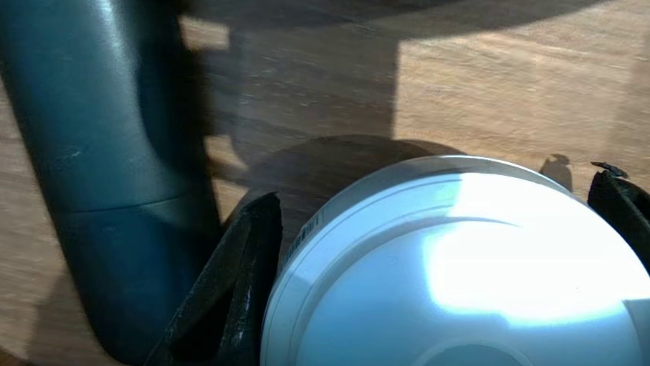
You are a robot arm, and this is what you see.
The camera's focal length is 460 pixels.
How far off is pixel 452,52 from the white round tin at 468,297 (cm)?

It comes to 7.9 centimeters.

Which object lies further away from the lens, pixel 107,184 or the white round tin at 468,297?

Pixel 107,184 is more distant.

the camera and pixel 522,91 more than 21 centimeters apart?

no

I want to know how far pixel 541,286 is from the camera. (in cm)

Its depth is about 6.5 centimeters.

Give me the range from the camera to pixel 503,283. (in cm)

Estimated at 6.5 centimeters.

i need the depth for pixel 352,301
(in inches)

Estimated at 2.7 inches.

